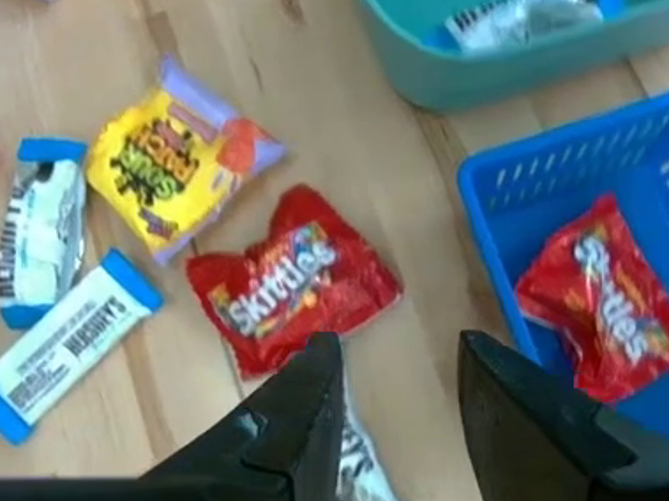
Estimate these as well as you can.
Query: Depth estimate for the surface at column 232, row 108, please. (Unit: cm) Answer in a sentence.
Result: In camera coordinates, the surface at column 232, row 108 has a depth of 27.0 centimeters.
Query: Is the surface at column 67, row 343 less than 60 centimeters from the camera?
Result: Yes.
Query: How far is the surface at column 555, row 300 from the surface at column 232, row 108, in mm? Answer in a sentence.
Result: A string stretched from the surface at column 555, row 300 to the surface at column 232, row 108 would measure 167 millimeters.
